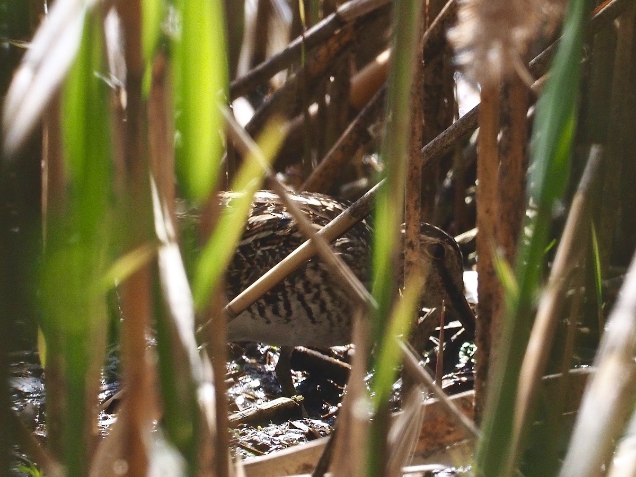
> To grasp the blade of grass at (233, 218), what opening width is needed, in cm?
1.3 cm
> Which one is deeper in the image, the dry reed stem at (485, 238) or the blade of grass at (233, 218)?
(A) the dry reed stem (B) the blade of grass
A
